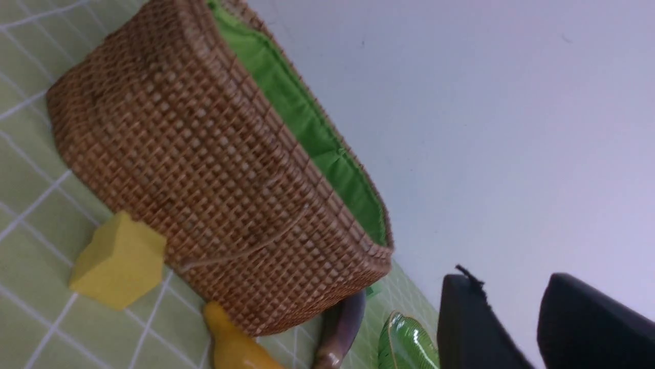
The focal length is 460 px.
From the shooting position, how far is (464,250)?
0.861 metres

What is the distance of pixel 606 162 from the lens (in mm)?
755

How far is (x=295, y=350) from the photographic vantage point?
1.507 ft

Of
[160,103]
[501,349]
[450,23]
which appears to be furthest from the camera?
[450,23]

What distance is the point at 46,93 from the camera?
36.1cm

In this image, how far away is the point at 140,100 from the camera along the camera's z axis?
29.1 cm

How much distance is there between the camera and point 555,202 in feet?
2.612

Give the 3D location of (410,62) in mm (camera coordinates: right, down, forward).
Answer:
(119, -193, 702)

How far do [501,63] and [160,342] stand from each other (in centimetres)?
60.2

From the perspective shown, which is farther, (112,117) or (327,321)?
(327,321)

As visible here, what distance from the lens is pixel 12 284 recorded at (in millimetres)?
255

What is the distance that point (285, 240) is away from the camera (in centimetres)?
32.2

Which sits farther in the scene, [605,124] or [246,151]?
[605,124]

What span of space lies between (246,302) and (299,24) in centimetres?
47.9

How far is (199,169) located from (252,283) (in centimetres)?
9.5

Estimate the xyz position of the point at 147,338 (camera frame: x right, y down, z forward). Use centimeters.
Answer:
(-12.5, 10.1, 31.6)

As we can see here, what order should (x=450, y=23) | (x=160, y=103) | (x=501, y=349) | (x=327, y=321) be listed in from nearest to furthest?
(x=501, y=349) → (x=160, y=103) → (x=327, y=321) → (x=450, y=23)

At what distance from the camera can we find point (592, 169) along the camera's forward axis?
2.501 feet

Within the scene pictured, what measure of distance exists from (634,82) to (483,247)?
35.6 cm

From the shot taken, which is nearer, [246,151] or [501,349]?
[501,349]

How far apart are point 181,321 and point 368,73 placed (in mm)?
490

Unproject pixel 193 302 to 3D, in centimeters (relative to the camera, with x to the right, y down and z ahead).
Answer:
(-11.1, 9.0, 37.3)

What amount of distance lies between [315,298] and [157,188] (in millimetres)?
136
